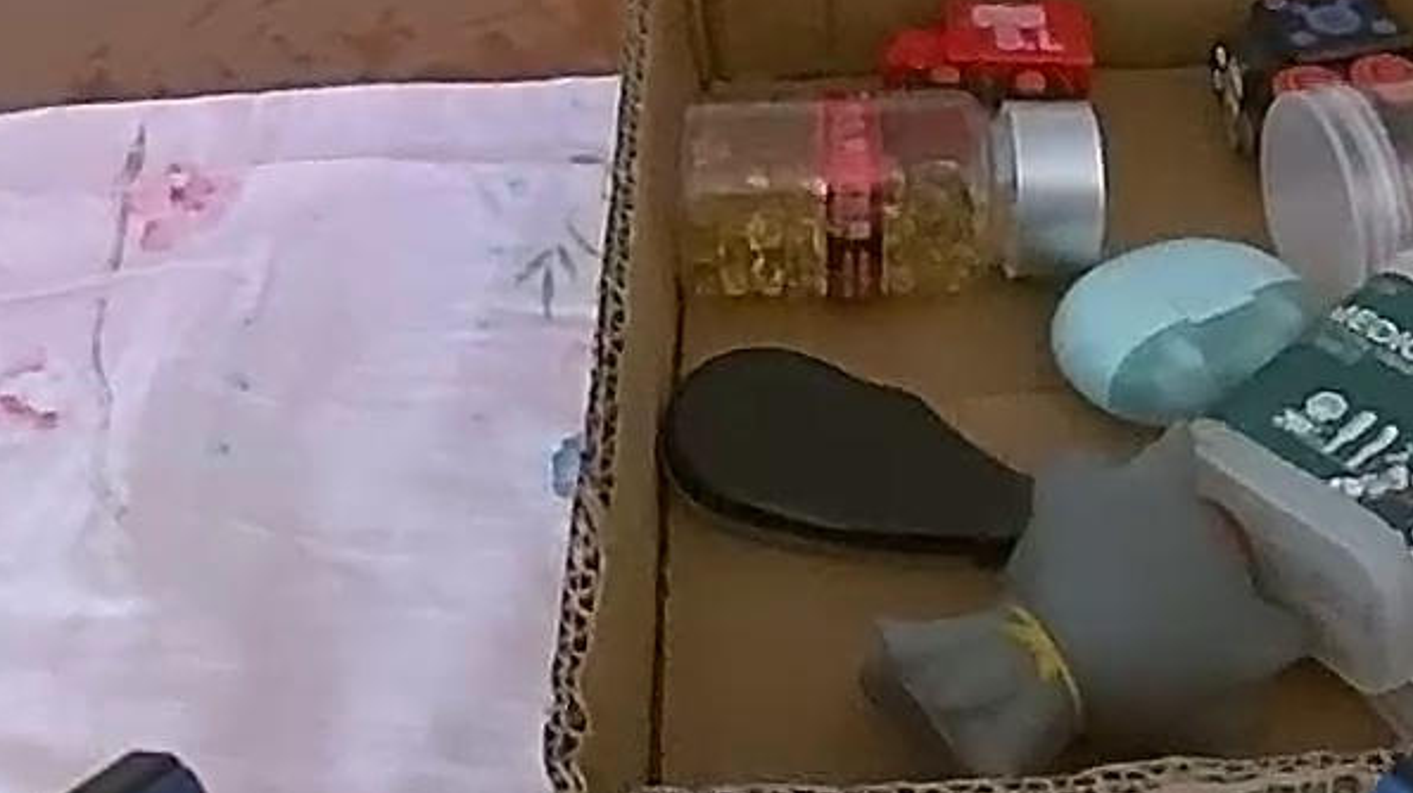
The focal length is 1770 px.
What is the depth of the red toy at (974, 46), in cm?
43.2
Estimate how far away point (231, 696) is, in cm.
35.3
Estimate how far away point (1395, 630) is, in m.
0.29
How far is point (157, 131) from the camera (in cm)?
46.7
